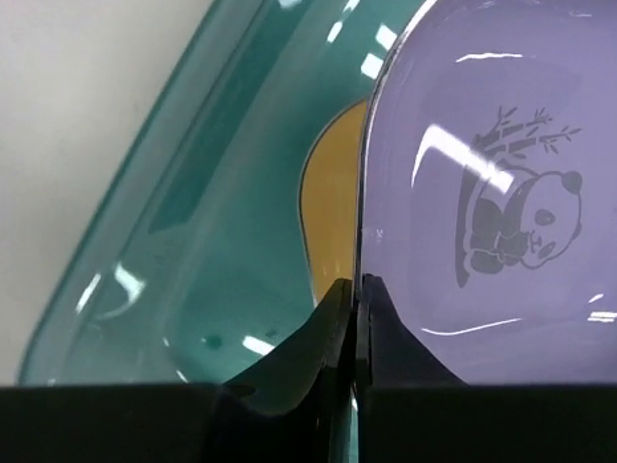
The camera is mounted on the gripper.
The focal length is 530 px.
How far forward of the tool tip is the purple plate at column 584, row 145, along the tool axis? (in mm) A rough figure will do.
50
Could you work out how far sideways the hand has to go to line up with the purple plate? (in mm) A rough figure will do.
74 right
